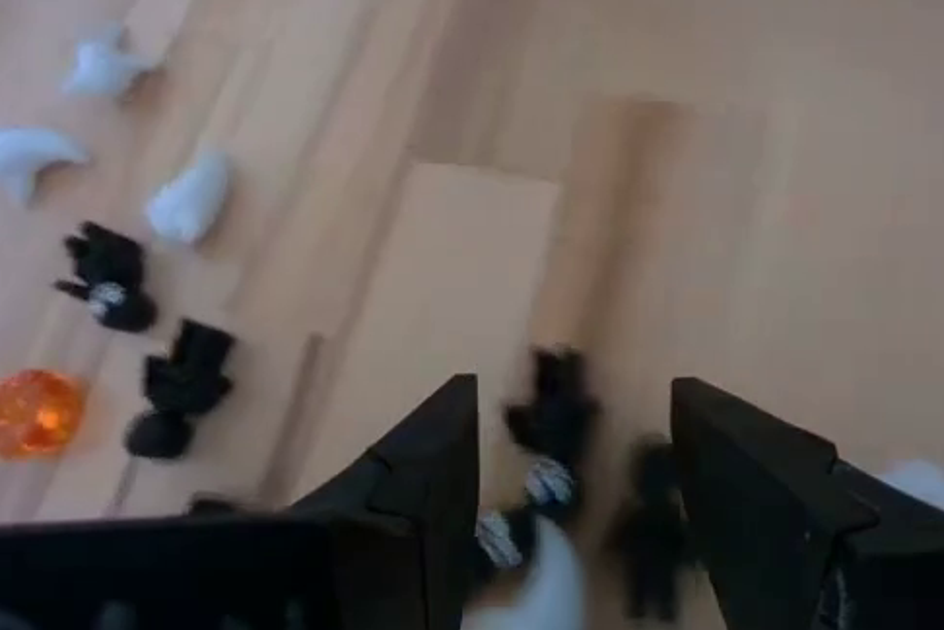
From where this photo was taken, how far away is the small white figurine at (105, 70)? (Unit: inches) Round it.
7 in

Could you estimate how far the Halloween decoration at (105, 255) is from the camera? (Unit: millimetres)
165 mm

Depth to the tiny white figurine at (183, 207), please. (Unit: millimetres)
164 mm

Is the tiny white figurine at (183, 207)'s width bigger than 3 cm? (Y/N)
N

